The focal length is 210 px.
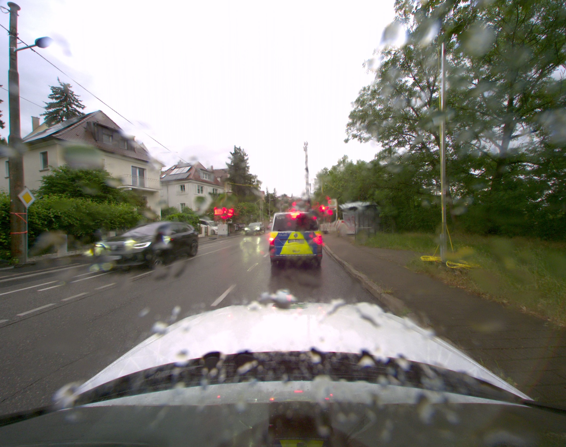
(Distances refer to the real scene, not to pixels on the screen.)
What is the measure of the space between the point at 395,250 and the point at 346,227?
357 inches

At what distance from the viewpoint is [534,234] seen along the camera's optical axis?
10.4 meters

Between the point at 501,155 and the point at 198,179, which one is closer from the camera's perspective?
the point at 501,155

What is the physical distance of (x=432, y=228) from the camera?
52.7 feet

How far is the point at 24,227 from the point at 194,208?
27813mm

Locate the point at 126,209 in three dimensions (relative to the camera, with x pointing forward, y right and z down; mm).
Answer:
(13000, -9816, -785)

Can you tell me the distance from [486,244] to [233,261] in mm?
11295

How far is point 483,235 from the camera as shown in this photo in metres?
11.0

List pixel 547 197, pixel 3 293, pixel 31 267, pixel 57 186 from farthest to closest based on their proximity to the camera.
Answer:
pixel 57 186, pixel 547 197, pixel 31 267, pixel 3 293

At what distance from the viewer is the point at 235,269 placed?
7129mm

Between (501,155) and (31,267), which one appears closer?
(31,267)

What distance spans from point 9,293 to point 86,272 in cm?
202

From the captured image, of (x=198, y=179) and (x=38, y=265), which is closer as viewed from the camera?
(x=38, y=265)

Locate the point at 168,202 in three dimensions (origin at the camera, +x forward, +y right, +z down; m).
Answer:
(35.96, -20.12, -3.31)

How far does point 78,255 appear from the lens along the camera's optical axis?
32.7 feet

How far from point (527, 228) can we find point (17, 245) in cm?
2237

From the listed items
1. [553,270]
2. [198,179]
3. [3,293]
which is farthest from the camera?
[198,179]

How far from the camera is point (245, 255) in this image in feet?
34.0

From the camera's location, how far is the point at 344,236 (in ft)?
60.0

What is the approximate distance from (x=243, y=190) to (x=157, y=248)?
1686 inches

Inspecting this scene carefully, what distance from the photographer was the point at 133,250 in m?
7.15

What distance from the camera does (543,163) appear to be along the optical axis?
998 centimetres

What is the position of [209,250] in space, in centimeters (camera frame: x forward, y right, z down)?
(1210, -443, 158)
